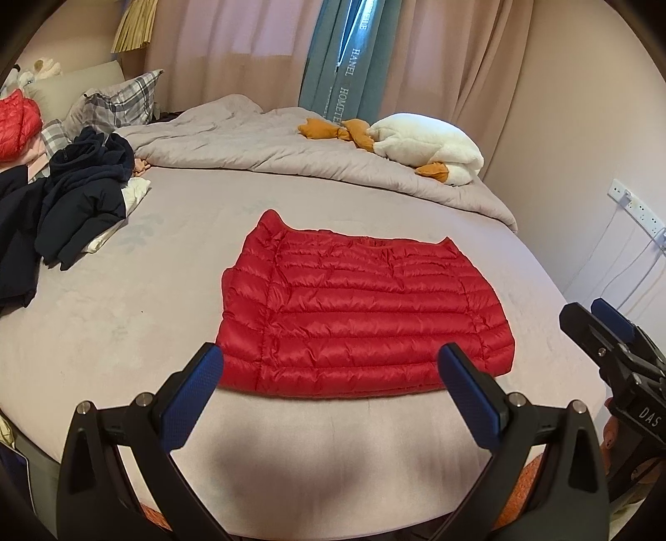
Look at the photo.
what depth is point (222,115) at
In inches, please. Maybe 36.7 in.
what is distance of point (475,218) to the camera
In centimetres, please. Approximately 80.4 cm.
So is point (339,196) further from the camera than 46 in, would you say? No
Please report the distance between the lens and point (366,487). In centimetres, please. I'd say 20.0 cm.
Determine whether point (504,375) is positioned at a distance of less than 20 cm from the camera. No
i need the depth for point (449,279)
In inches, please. 14.6 in or so.
